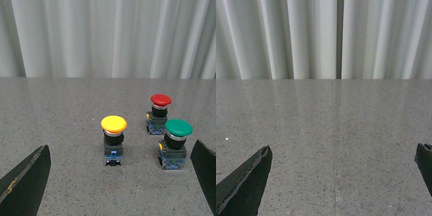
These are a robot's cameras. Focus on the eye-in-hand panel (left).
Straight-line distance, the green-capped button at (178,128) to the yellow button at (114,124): 93 millimeters.
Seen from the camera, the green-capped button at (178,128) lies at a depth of 262 millimeters.
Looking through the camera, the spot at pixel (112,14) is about 583 millimeters away.
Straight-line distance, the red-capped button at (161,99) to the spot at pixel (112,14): 384 millimeters.
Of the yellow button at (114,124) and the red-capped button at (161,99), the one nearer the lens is the yellow button.
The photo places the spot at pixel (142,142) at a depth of 352 millimeters.
